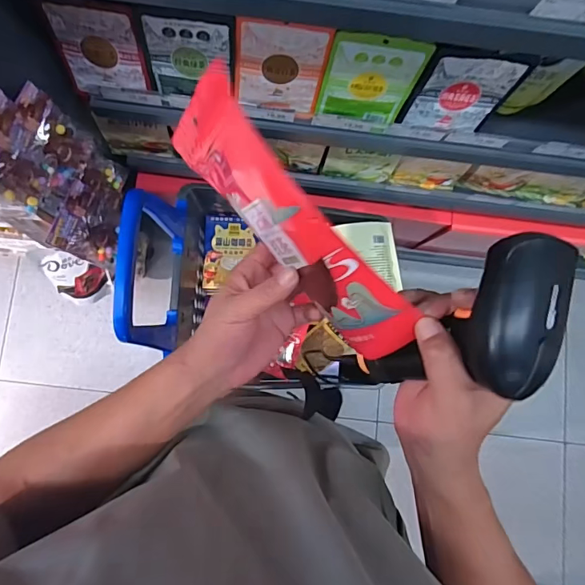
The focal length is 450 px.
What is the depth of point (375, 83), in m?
0.648
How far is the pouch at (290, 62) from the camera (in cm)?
66.8
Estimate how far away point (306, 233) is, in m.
0.306
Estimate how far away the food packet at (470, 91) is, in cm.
66.2
